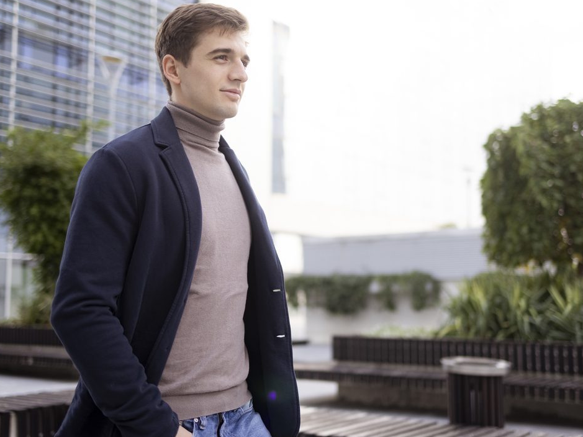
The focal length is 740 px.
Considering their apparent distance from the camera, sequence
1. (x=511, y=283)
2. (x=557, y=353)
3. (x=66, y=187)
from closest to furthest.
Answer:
1. (x=557, y=353)
2. (x=511, y=283)
3. (x=66, y=187)

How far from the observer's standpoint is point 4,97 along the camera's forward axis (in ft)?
62.8

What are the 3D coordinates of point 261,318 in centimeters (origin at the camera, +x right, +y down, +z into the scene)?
(-7, 24, 181)

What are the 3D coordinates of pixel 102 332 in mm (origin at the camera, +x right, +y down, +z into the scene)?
(-370, 223, 1454)

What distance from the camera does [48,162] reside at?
13.9 m

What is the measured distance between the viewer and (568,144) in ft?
32.1

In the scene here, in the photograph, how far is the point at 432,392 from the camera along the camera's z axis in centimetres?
879

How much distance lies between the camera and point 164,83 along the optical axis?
1.92 metres

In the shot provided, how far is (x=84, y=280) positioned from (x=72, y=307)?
56mm

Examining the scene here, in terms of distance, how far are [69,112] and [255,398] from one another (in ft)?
65.6

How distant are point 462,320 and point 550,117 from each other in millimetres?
3147

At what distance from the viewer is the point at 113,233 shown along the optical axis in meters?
1.52

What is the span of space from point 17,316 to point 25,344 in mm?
1914

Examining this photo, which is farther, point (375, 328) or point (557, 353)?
point (375, 328)

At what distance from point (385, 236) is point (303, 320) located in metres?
6.83

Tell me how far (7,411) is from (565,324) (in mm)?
6309

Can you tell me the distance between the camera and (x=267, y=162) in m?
31.9

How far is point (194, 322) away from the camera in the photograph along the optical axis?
1645 millimetres

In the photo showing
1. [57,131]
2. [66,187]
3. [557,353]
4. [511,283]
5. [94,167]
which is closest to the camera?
[94,167]

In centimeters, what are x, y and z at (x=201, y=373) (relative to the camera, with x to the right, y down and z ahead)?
(-20, 34, 164)

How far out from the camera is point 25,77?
63.9 ft

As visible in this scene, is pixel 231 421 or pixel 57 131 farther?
pixel 57 131
